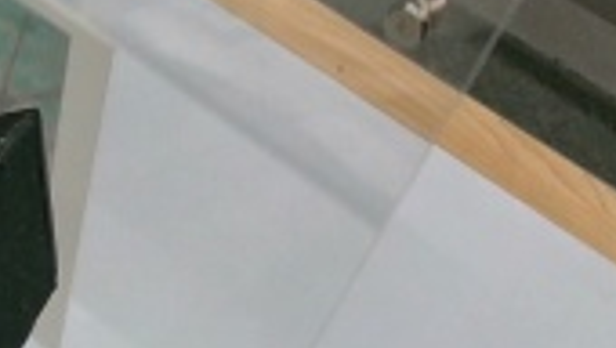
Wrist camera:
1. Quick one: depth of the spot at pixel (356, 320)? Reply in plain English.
The camera sees the spot at pixel (356, 320) at a depth of 35.9 cm.
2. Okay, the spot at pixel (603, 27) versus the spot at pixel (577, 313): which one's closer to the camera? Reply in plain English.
Of the spot at pixel (577, 313) and the spot at pixel (603, 27), the one nearer the lens is the spot at pixel (577, 313).
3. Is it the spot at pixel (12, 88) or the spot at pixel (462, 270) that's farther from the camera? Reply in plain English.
Of the spot at pixel (12, 88) and the spot at pixel (462, 270), the camera is farther from the spot at pixel (462, 270).
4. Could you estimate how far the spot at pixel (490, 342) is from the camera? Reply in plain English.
By my estimate, the spot at pixel (490, 342) is 36.7 cm from the camera.
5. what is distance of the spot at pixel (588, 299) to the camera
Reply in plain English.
The z-distance from the camera to the spot at pixel (588, 299) is 39.3 cm.
